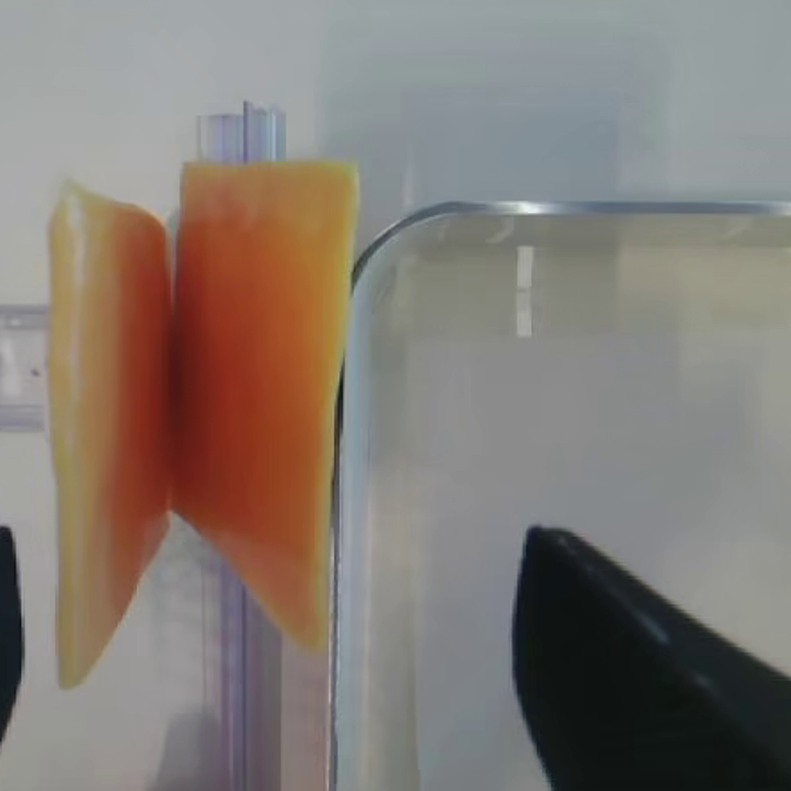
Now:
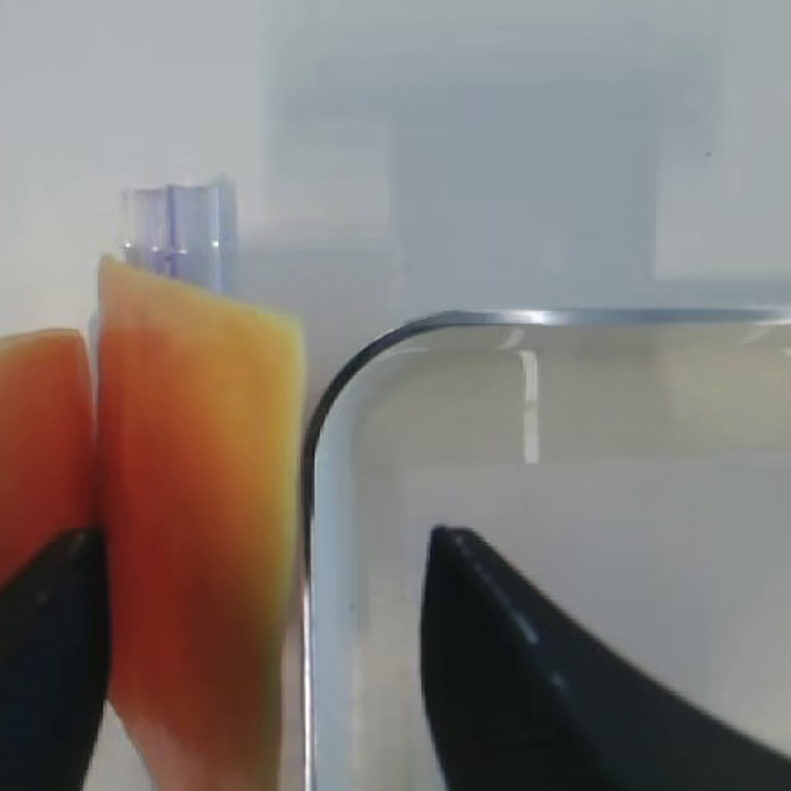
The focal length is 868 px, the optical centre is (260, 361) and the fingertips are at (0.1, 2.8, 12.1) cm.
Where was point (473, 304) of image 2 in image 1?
[470, 199]
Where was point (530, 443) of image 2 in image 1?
[522, 320]
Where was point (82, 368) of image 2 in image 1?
[165, 252]
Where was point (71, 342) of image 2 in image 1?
[161, 226]
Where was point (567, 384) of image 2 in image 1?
[553, 271]
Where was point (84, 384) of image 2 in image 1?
[166, 264]
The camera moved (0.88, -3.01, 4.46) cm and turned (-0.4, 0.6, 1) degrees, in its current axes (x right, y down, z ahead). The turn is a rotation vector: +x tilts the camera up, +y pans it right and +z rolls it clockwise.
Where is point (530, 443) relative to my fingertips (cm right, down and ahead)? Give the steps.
Same point in image 1: (522, 320)
Lens distortion: small
Without the rotation = (522, 320) rotated by (0.4, -0.6, -1) degrees = (511, 310)
Shift in y = 310 − 443 = -133 px
Pixels from centre = 310 − 361 = -51 px
Depth = (focal length × move down − pixels from centre × move ahead) / shift = (868 × (-3.01) − (-51) × 4.46) / (-133) = (-2612.68 − (-227.46)) / (-133) = -2385.22 / (-133) = 17.9 cm
Right of the camera = (x − centre x) × depth / focal length = (530 − 260) × 17.9 / 868 = 5.6 cm
Down from the camera = (y − centre y) × depth / focal length = (443 − 361) × 17.9 / 868 = 1.7 cm
From the fingertips = (right, down, depth) − fingertips = (5.6, 1.7, 17.9) − (0.1, 2.8, 12.1) = (5.5, -1.1, 5.8) cm
Between the fingers? no
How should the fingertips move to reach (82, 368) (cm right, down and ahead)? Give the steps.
Same point in image 1: (165, 252)
Lens distortion: small
Without the rotation = (165, 252) rotated by (0.4, -0.6, -1) degrees = (154, 247)
Shift in y = 247 − 368 = -121 px
Pixels from centre = 247 − 361 = -114 px
Depth = (focal length × move down − pixels from centre × move ahead) / shift = (868 × (-3.01) − (-114) × 4.46) / (-121) = (-2612.68 − (-508.44)) / (-121) = -2104.24 / (-121) = 17.4 cm
Right of the camera = (x − centre x) × depth / focal length = (82 − 260) × 17.4 / 868 = -3.6 cm
Down from the camera = (y − centre y) × depth / focal length = (368 − 361) × 17.4 / 868 = 0.1 cm
From the fingertips = (right, down, depth) − fingertips = (-3.6, 0.1, 17.4) − (0.1, 2.8, 12.1) = (-3.7, -2.7, 5.3) cm
Between the fingers? no
